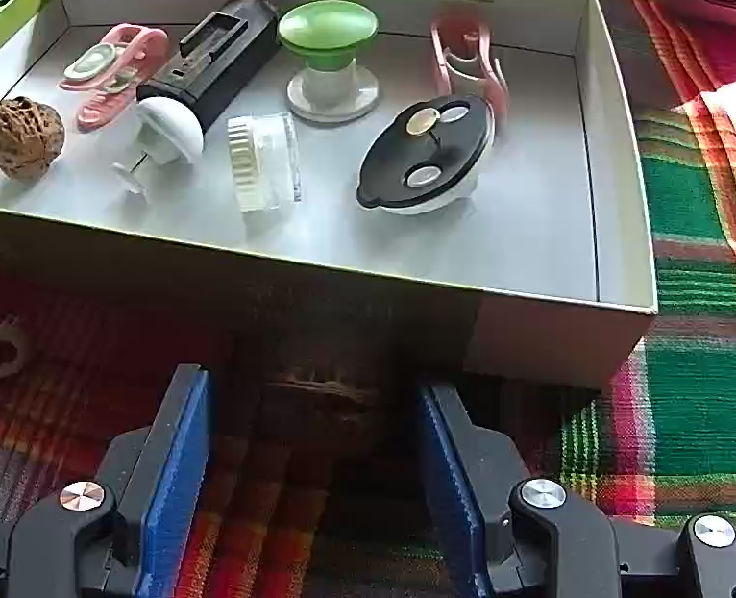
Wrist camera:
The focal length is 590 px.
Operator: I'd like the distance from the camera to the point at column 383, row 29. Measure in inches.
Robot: 8.7 in
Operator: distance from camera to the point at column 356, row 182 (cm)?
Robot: 17.8 cm
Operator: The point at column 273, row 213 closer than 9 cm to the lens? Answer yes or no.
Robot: no
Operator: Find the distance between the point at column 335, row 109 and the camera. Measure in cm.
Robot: 19.4 cm
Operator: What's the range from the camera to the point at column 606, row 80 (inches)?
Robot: 6.5 in
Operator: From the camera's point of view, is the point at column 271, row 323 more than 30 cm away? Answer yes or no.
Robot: no
